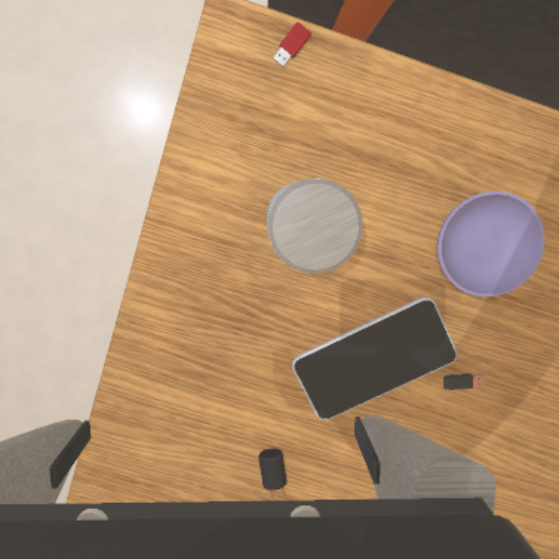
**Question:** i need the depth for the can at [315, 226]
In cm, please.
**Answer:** About 38.1 cm.

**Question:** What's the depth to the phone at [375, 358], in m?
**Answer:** About 0.509 m.

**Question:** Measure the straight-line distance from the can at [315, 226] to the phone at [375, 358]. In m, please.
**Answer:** About 0.191 m.

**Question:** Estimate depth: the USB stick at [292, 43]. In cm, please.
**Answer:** About 45.1 cm.

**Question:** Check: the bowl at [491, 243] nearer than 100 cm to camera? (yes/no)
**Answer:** Yes.

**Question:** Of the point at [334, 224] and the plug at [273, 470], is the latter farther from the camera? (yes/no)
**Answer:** Yes.

